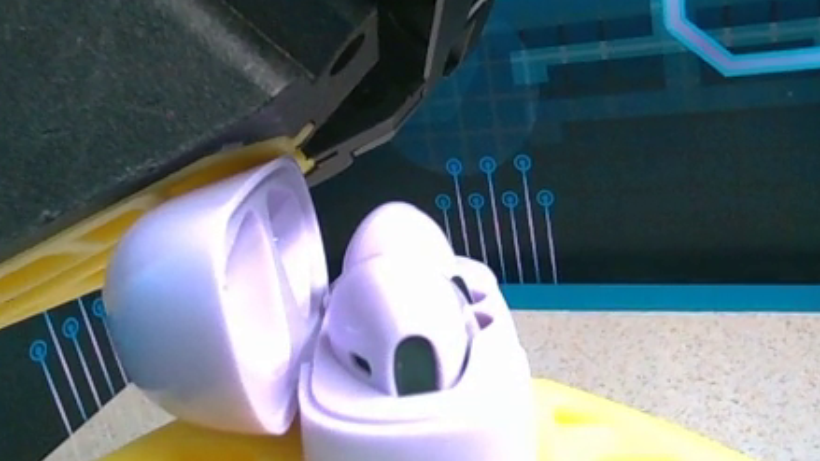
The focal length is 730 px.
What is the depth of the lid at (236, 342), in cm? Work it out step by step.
Actual span ≈ 2.2 cm
Edges: (187, 194), (266, 432)
Span in the image = √((266 − 187)² + (432 − 194)²) = 251 px
Depth = focal length × actual span / span in the image = 730 × 2.2 / 251 = 6.4 cm
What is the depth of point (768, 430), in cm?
49.5
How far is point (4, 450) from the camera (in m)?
0.58
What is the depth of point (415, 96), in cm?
11.3
